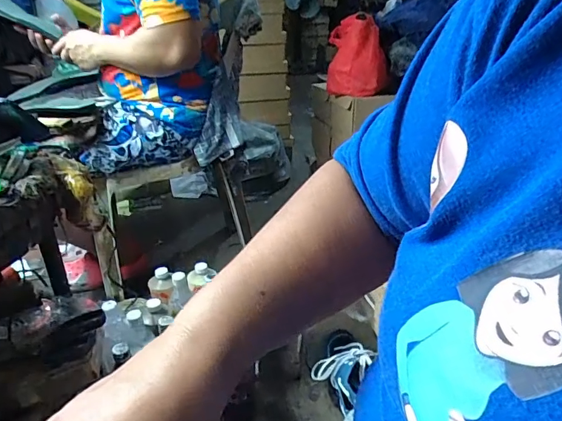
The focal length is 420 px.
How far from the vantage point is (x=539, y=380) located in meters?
0.135

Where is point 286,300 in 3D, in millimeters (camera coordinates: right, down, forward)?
(3, 55, 260)

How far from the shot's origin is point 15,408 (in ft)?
1.602

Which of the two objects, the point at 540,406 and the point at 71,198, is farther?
the point at 71,198

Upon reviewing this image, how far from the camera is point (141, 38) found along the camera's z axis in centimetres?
82.3

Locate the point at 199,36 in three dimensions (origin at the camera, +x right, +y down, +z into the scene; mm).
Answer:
(-175, -373, 898)

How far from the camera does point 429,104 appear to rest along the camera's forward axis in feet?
0.768

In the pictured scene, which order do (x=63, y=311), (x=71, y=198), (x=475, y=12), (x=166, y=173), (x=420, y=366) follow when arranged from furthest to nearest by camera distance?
(x=166, y=173) > (x=63, y=311) > (x=71, y=198) > (x=475, y=12) > (x=420, y=366)

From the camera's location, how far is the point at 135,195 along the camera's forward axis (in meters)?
1.641

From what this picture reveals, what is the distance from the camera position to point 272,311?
0.254 meters

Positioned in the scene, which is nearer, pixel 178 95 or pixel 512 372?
pixel 512 372

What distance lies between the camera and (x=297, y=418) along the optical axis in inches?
32.29

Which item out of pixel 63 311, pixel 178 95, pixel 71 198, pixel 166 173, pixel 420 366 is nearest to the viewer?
pixel 420 366

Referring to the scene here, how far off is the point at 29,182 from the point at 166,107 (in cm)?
49.7

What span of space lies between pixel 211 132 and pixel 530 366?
0.937 meters

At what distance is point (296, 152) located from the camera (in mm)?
2125

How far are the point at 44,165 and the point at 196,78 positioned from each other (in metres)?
0.488

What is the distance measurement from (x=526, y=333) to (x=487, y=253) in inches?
1.16

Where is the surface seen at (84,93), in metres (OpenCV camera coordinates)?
(-0.537, -0.320, 1.125)

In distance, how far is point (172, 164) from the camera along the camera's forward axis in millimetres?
1010

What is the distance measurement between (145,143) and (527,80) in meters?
0.856

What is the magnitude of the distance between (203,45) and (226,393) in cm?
84.9

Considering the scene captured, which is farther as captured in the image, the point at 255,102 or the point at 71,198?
the point at 255,102
